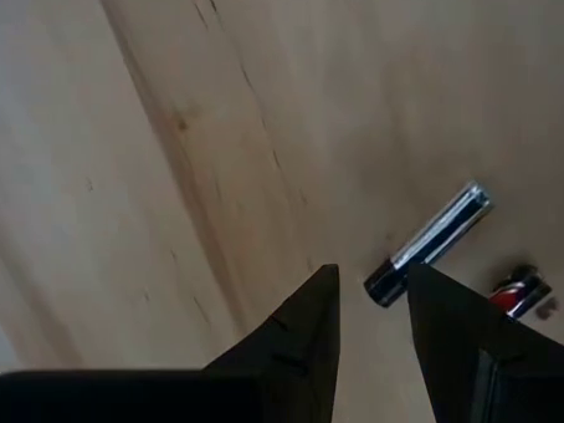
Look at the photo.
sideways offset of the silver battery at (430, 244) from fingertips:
1.8 cm right.
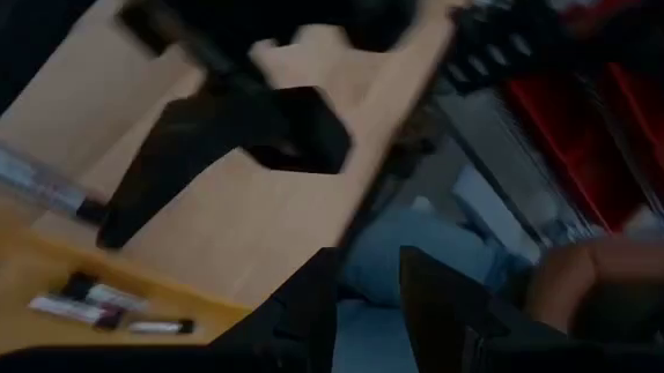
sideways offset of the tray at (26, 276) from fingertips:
19.3 cm left.
